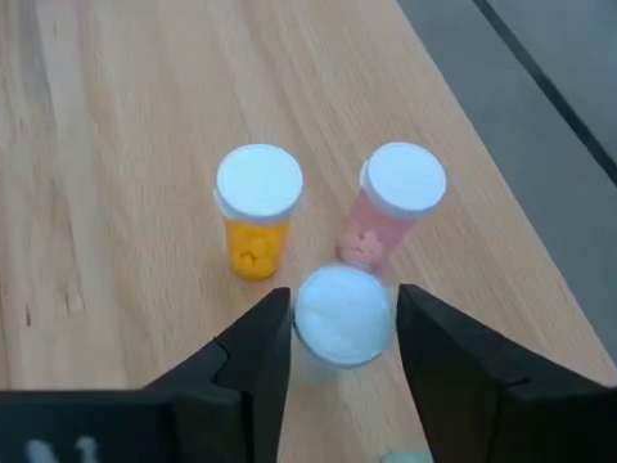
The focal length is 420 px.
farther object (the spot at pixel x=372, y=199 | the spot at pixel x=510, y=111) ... the spot at pixel x=510, y=111
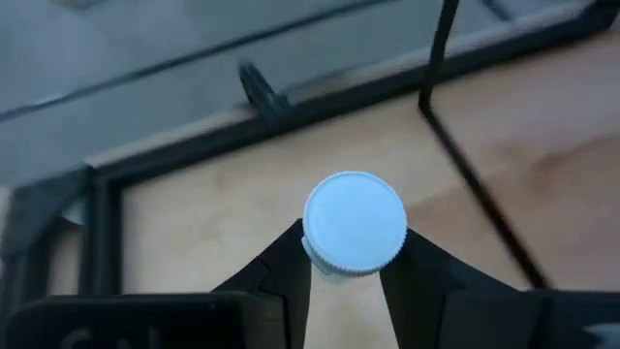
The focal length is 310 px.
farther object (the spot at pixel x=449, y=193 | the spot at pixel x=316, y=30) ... the spot at pixel x=316, y=30
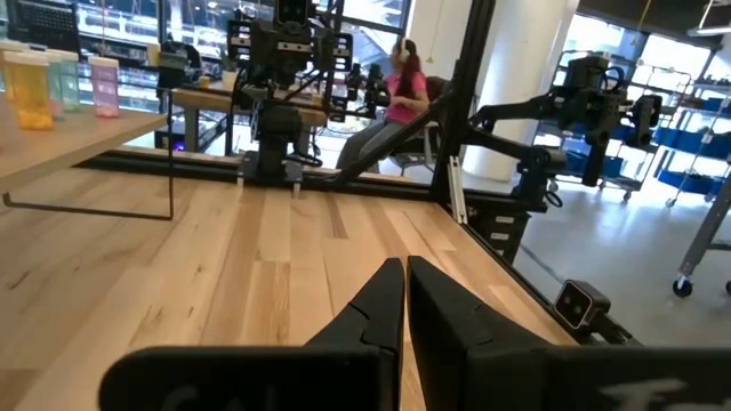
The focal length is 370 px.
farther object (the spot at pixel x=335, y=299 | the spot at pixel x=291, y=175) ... the spot at pixel x=291, y=175
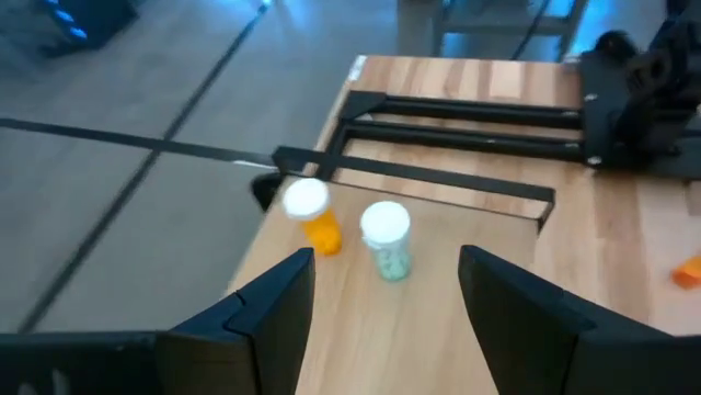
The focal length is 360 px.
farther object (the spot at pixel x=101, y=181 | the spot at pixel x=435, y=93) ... the spot at pixel x=101, y=181
